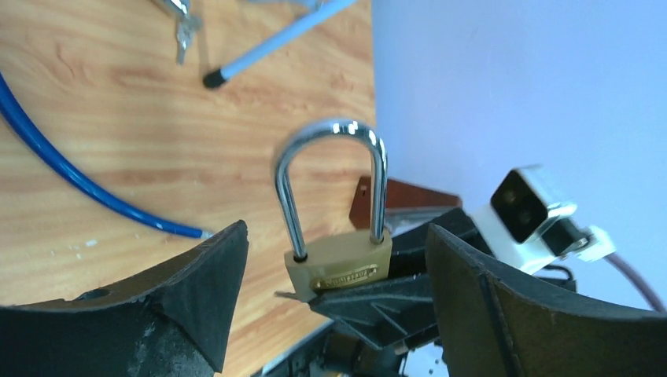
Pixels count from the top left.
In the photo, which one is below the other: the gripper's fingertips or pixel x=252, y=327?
pixel x=252, y=327
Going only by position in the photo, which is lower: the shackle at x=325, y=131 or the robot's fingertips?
the robot's fingertips
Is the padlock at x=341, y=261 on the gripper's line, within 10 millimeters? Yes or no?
no
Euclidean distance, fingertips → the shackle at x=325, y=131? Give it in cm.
roughly 5 centimeters
